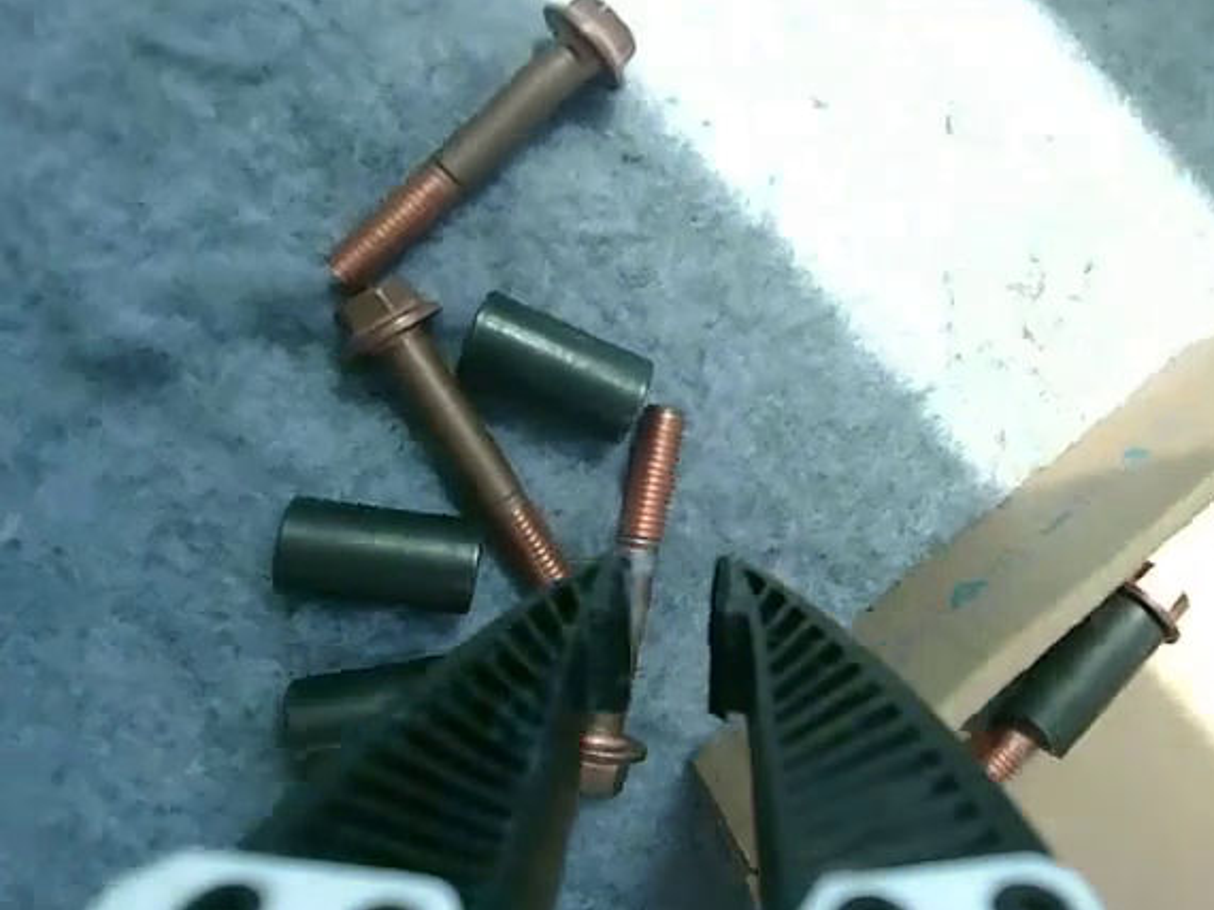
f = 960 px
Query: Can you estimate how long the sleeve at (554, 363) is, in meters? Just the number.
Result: 0.034
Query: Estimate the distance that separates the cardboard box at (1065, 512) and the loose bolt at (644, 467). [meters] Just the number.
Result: 0.083
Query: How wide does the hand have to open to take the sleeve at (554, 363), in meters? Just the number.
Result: 0.017
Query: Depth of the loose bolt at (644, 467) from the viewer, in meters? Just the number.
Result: 0.191
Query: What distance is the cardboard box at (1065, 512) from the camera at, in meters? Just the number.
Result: 0.189
